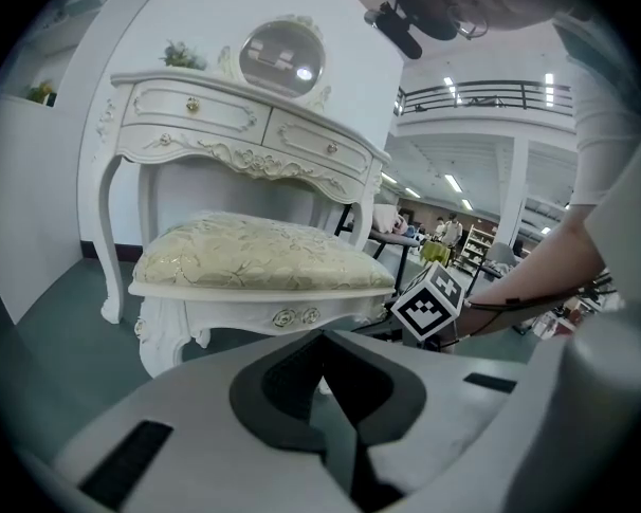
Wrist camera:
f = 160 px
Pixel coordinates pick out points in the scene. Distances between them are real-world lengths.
Operator: Measure the straight-line distance from the spot at (251,351) to the spot at (387,233). Answer in a sentence.
Robot: In the real scene, the spot at (251,351) and the spot at (387,233) are separated by 760 millimeters, point to point.
Operator: farther from camera: the spot at (426,133) or the spot at (429,228)? Answer in a sentence.
Robot: Out of the spot at (426,133) and the spot at (429,228), the one further from the camera is the spot at (429,228).
Operator: Determine whether the spot at (251,351) or the spot at (469,232) is closer to the camera. Answer in a sentence.
Robot: Comparing the spot at (251,351) with the spot at (469,232), the nearer to the camera is the spot at (251,351).
Operator: How much distance separates the camera from the spot at (295,211)? Answer in a sentence.
Robot: The spot at (295,211) appears at a camera distance of 952 millimeters.
